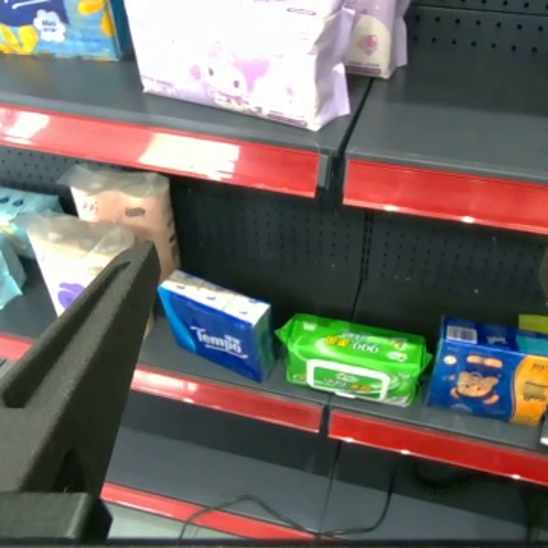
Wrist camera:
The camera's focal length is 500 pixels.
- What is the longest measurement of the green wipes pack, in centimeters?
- 17.2 centimetres.
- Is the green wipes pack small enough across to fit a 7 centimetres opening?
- No.
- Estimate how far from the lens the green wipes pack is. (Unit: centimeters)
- 63.9 centimetres.
